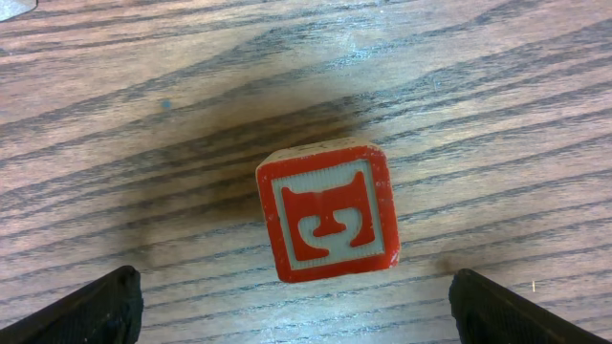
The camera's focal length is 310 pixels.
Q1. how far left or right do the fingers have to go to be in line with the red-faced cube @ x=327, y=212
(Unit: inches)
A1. right: 0.2 inches

